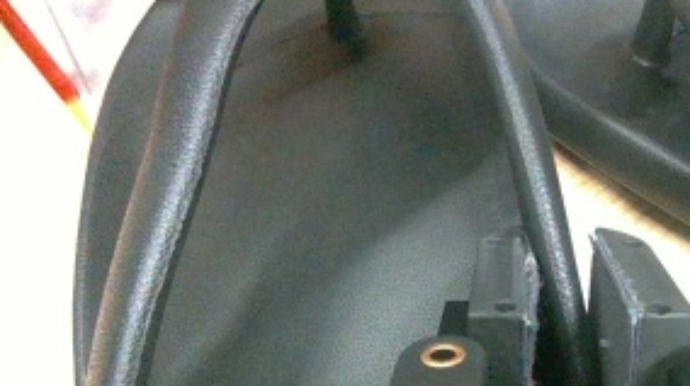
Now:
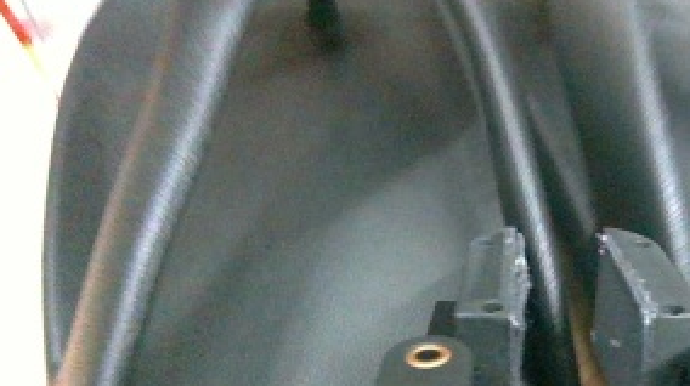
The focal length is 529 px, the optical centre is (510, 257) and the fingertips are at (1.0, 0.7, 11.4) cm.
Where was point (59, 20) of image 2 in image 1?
[102, 64]
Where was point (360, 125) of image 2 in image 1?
[385, 135]
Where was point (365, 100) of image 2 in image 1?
[389, 109]
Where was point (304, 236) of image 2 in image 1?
[333, 255]
